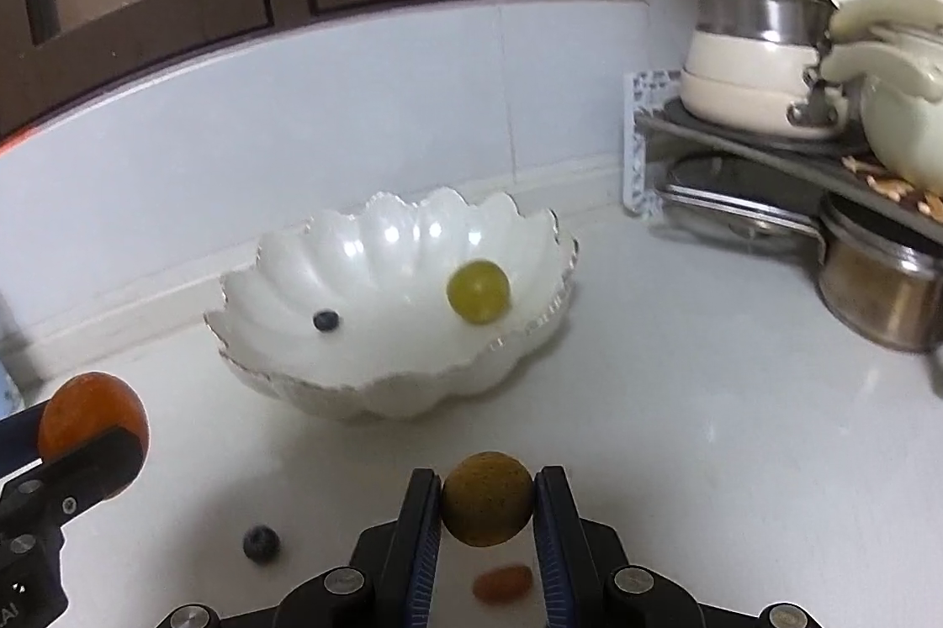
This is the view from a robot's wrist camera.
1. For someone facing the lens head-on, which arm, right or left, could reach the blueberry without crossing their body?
right
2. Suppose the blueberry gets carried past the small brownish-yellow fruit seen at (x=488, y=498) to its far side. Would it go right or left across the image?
right
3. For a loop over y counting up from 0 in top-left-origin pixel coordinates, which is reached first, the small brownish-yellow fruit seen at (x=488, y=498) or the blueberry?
the blueberry
